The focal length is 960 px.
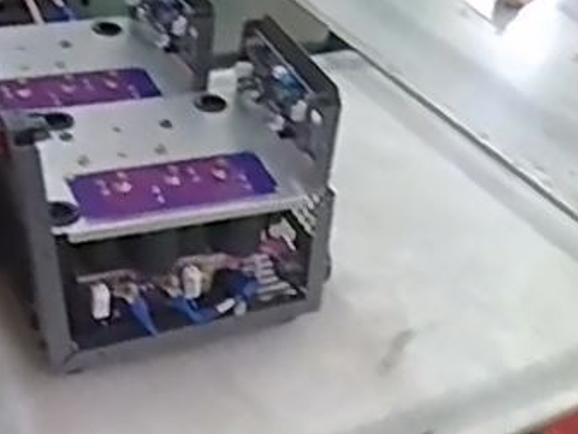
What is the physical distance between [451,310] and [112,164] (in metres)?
0.30

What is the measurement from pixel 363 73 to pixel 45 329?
603mm

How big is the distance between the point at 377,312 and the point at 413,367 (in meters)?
0.07

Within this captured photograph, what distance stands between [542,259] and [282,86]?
30.7cm

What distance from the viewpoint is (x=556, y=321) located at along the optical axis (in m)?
0.78

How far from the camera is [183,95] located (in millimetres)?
779

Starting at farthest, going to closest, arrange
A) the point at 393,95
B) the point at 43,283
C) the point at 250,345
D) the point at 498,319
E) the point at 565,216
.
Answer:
the point at 393,95 > the point at 565,216 > the point at 498,319 > the point at 250,345 > the point at 43,283

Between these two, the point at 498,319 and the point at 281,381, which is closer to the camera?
the point at 281,381

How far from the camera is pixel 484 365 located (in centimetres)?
72.6

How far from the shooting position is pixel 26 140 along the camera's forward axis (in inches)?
23.12

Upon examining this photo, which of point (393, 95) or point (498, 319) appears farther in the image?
point (393, 95)

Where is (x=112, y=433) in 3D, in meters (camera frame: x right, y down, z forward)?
(-0.118, 0.144, 0.639)

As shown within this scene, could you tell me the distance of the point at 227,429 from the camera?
632 mm

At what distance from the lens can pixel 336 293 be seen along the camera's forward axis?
76.8 centimetres

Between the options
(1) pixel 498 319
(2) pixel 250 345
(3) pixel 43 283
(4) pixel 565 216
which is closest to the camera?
(3) pixel 43 283

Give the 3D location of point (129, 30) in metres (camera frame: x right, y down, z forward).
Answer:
(-0.143, -0.168, 0.881)

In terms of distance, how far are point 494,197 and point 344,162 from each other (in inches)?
5.81

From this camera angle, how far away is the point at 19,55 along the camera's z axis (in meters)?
0.80

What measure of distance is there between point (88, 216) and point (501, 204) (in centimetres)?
42.7

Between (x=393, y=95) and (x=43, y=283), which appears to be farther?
(x=393, y=95)

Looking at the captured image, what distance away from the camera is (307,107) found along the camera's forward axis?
66.0 centimetres

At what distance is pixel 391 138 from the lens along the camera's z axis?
0.97m

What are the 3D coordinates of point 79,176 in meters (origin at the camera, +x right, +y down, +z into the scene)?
(-0.141, -0.027, 0.657)
